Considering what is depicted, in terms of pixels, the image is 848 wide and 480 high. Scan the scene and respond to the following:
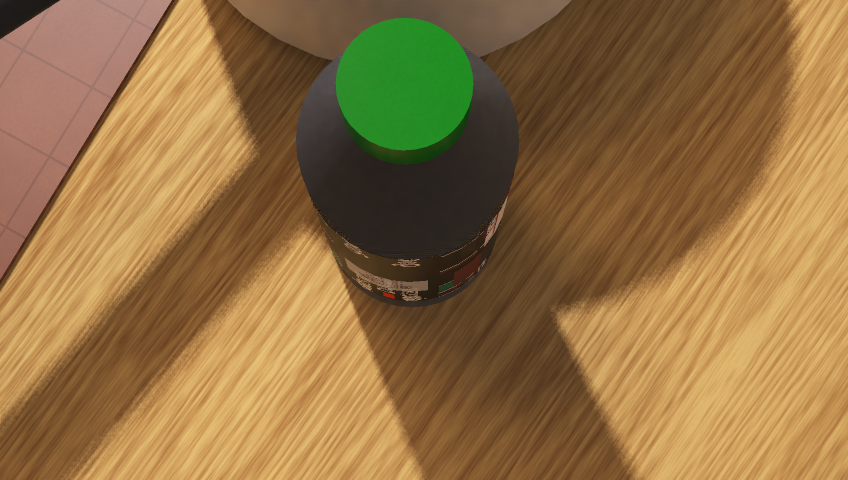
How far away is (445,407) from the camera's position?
44.4 centimetres

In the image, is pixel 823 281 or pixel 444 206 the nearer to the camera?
pixel 444 206

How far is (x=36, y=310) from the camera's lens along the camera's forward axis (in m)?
0.450

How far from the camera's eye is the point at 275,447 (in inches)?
17.39

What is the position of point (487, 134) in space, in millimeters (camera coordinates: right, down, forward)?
(15, -25, 329)

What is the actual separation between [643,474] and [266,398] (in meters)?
0.124

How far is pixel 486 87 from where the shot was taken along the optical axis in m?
0.335

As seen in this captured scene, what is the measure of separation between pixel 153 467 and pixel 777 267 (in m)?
0.213

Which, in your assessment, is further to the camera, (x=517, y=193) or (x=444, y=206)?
(x=517, y=193)

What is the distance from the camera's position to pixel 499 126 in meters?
0.335

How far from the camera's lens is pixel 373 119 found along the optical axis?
11.72 inches

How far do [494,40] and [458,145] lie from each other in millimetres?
139

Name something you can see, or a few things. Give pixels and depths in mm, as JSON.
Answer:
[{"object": "bottle", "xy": [408, 161], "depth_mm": 307}]

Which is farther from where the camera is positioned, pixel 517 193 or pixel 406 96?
pixel 517 193

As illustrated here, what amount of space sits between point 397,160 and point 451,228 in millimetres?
38

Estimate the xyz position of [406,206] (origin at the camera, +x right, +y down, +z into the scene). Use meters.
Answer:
(-0.004, -0.008, 0.327)

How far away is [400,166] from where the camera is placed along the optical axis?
0.315 m

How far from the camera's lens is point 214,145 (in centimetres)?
46.0
